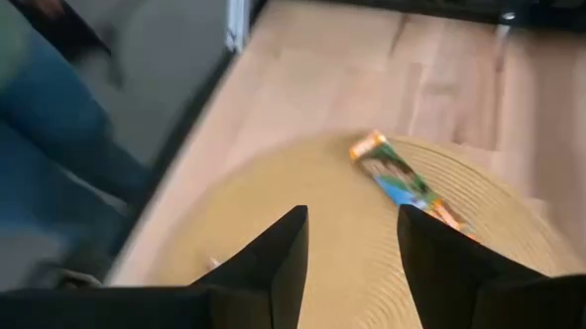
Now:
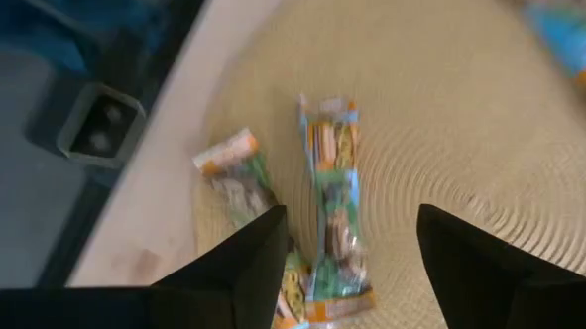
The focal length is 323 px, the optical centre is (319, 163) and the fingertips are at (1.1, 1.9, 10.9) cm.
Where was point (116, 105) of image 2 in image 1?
[72, 282]
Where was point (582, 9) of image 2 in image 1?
[403, 175]
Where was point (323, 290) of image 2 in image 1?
out of view
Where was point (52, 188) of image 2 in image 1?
out of view
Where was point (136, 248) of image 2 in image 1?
out of view
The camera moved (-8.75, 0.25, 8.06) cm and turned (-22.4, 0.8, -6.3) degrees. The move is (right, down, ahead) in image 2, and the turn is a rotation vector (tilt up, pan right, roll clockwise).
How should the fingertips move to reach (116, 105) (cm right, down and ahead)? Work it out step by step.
Match in image 1: (72, 282)
Lens distortion: small
Corrected for the turn = (72, 282) rotated by (22.4, -0.8, 6.3) degrees = (72, 125)
Disparity in x = 72 − 116 = -44 px
Pixels from centre = 72 − 319 = -247 px
Depth = (focal length × move right − pixels from centre × move ahead) ÷ disparity = (323 × (-8.75) − (-247) × 8.06) ÷ (-44) = (-2826.25 − (-1990.82)) ÷ (-44) = -835.43 ÷ (-44) = 19.0 cm
Right of the camera ≈ -12.1 cm
Down from the camera ≈ -3.4 cm
Offset = (right, down, depth) − fingertips = (-12.1, -3.4, 19.0) − (1.1, 1.9, 10.9) = (-13.2, -5.3, 8.1) cm
Would closing now pinch that exact spot? no
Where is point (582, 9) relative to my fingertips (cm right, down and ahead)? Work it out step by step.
Match in image 1: (403, 175)
Lens distortion: small
Corrected for the turn = (403, 175) rotated by (22.4, -0.8, 6.3) degrees = (408, 54)
Disparity in x = 408 − 582 = -174 px
Pixels from centre = 408 − 319 = 89 px
Depth = (focal length × move right − pixels from centre × move ahead) ÷ disparity = (323 × (-8.75) − 89 × 8.06) ÷ (-174) = (-2826.25 − 717.34) ÷ (-174) = -3543.59 ÷ (-174) = 20.4 cm
Right of the camera ≈ 16.8 cm
Down from the camera ≈ -9.8 cm
Offset = (right, down, depth) − fingertips = (16.8, -9.8, 20.4) − (1.1, 1.9, 10.9) = (15.7, -11.7, 9.5) cm
Would closing now pinch that exact spot? no
